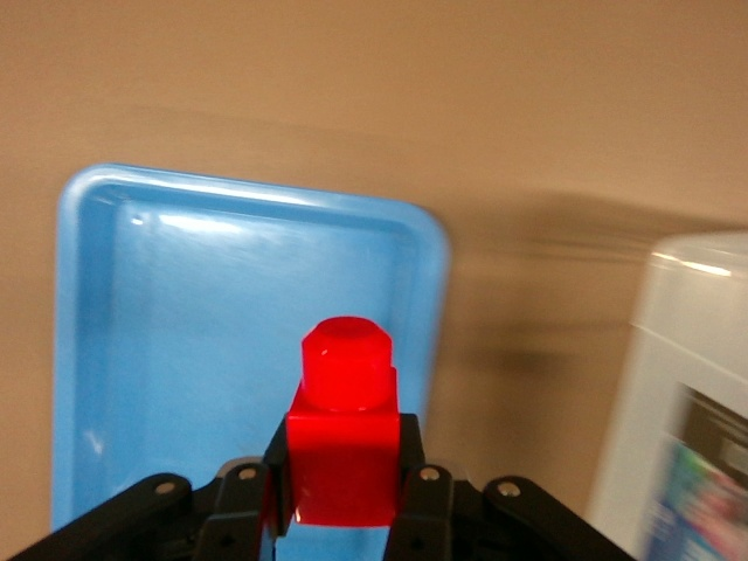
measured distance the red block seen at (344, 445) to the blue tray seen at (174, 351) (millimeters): 266
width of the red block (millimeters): 31
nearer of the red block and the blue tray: red block
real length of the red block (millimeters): 58
